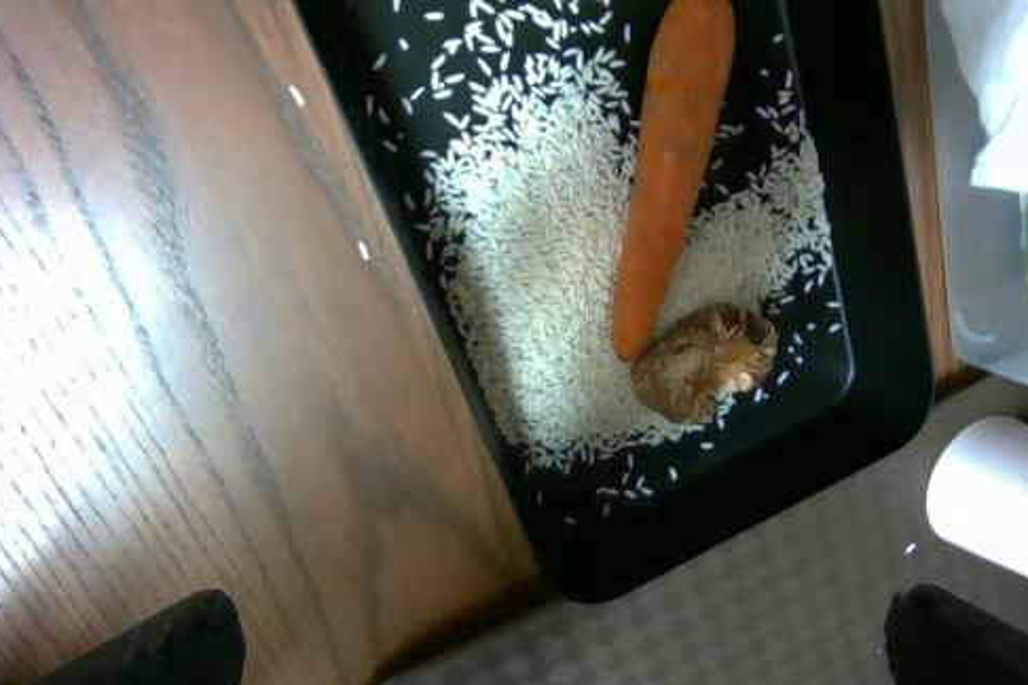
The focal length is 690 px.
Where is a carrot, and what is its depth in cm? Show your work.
Pixel: (696, 34)
Edge pixels: (637, 174), (699, 184)
Apparent size = √((699 - 637)² + (184 - 174)²) = 63 px
Real size ≈ 2.3 cm
Distance from the camera = focal length · real size / apparent size = 690 · 2.3 / 63 = 25.2 cm
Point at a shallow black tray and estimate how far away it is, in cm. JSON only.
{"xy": [832, 421], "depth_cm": 32.9}
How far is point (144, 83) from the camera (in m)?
0.213
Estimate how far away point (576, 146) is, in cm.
25.7
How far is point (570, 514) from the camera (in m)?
0.304
